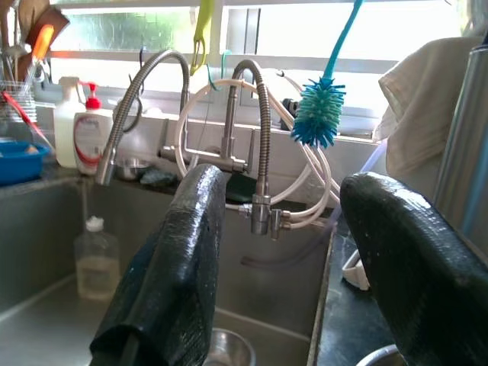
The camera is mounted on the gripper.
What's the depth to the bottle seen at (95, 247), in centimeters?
58.7
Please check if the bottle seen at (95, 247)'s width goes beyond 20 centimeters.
No.
